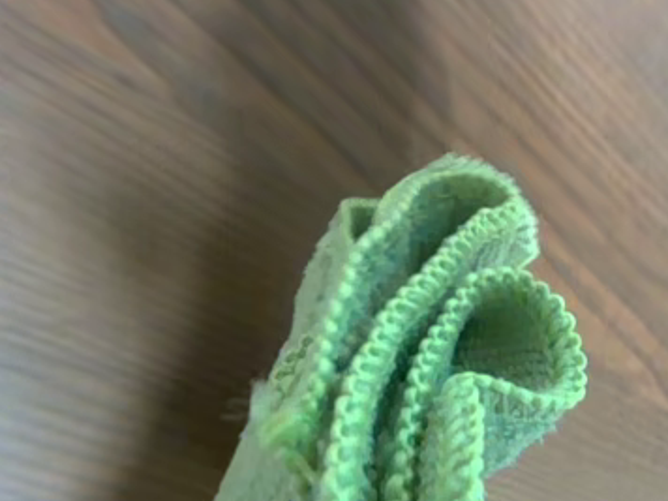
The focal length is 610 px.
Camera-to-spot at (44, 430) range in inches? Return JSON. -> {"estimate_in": 6.4}
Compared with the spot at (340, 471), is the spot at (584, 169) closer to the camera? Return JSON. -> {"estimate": false}
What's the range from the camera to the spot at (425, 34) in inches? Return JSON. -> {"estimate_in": 8.3}
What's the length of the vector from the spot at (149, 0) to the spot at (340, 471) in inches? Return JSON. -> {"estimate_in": 5.5}
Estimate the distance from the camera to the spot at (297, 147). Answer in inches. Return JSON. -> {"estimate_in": 7.5}
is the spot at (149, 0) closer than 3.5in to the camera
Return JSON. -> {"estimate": false}
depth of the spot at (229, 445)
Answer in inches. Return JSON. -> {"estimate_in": 7.3}
